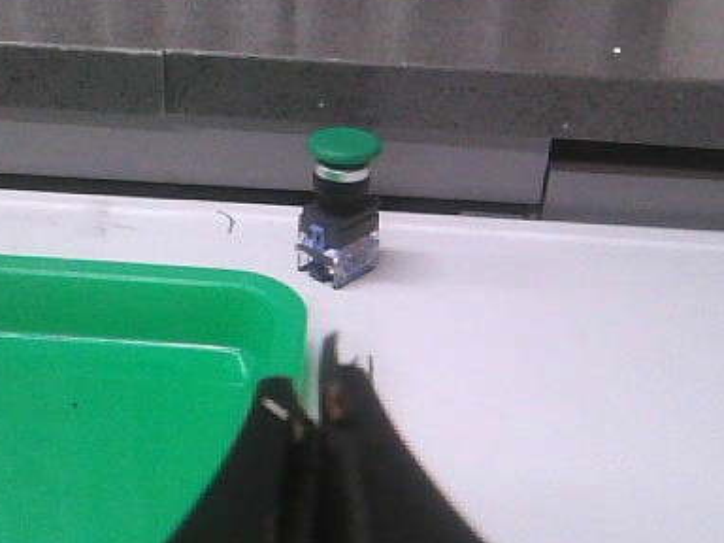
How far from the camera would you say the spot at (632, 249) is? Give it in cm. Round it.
Looks like 54 centimeters.
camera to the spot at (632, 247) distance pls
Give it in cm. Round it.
Roughly 55 centimeters from the viewpoint.
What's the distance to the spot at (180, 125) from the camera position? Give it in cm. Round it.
That's 54 centimeters.
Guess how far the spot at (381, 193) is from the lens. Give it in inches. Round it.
It's about 23 inches away.
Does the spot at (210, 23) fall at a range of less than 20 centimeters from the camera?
No.
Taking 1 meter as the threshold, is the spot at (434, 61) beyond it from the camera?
No.
